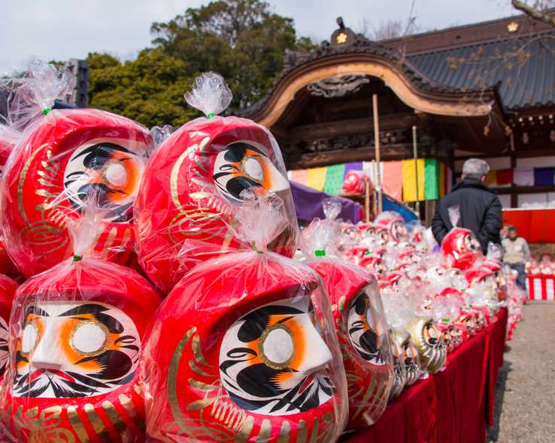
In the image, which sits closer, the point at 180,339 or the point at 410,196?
the point at 180,339

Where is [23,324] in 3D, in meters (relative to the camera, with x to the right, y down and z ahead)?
(-0.66, 0.27, 1.21)

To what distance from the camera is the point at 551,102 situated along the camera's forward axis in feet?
28.3

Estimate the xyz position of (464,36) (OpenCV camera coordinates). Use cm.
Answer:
(634, -627, 1597)

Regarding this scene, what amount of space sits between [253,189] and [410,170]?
8596 millimetres

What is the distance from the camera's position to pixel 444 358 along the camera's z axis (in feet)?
7.21

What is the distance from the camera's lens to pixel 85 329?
1137 mm

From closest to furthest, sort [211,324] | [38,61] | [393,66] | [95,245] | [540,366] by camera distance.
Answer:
[211,324], [95,245], [38,61], [540,366], [393,66]

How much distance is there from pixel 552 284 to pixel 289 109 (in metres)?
7.17

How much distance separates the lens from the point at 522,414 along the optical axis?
3.88 m

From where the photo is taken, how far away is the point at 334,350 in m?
1.19

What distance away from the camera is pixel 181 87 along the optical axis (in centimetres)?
1931

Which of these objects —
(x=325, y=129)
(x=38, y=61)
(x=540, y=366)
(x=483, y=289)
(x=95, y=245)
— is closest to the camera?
(x=95, y=245)

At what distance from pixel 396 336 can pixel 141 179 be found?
115cm

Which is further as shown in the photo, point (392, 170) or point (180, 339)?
point (392, 170)

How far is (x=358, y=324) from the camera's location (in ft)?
4.75

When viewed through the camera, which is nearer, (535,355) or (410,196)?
(535,355)

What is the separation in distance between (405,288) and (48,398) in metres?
1.96

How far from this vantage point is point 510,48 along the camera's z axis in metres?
14.1

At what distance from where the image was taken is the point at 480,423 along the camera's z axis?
319cm

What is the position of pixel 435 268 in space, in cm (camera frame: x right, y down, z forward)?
(134, 40, 398)

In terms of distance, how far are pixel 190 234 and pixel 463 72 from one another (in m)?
13.9

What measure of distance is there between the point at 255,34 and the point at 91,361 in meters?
24.2
